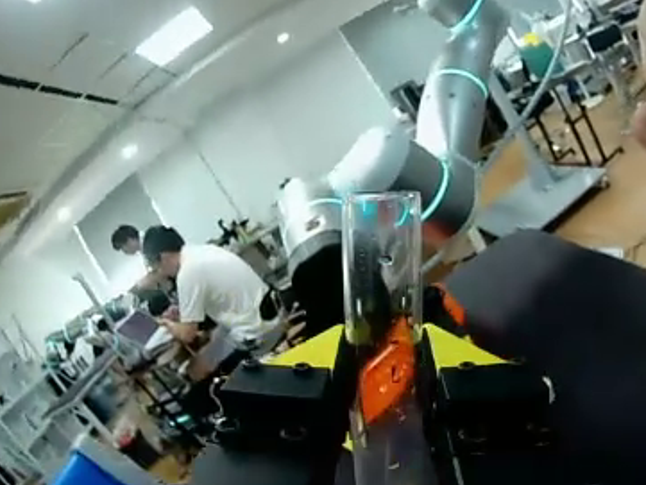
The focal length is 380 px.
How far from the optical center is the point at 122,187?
5374 millimetres

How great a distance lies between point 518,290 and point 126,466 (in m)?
3.289

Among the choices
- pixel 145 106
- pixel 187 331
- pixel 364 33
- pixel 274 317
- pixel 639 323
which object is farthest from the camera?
pixel 364 33

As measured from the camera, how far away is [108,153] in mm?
3766

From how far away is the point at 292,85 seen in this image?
194.44 inches

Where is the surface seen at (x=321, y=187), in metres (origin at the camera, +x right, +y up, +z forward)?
(-0.002, 0.068, 0.470)

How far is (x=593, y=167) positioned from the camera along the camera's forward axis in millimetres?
2110

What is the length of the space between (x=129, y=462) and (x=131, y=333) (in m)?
1.358

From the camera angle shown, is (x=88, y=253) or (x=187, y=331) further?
(x=88, y=253)

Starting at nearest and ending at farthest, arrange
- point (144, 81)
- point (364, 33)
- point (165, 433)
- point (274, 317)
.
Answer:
point (274, 317)
point (165, 433)
point (144, 81)
point (364, 33)

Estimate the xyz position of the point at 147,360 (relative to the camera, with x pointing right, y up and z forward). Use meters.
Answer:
(-0.971, -0.667, 1.867)

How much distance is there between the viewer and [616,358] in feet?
0.992

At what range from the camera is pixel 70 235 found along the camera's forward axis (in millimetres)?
5570

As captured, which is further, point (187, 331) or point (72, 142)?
point (72, 142)

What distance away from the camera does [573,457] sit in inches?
9.95

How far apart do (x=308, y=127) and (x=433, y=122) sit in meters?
4.791

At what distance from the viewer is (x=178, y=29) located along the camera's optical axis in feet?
8.145

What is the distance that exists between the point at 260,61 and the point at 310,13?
954 mm

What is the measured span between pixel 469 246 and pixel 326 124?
10.340 feet

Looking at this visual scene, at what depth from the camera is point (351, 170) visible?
0.440m

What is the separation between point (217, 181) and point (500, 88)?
4105 mm

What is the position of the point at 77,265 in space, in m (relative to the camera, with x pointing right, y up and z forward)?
(-4.145, -0.543, 5.445)

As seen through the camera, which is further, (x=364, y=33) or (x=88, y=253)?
(x=88, y=253)
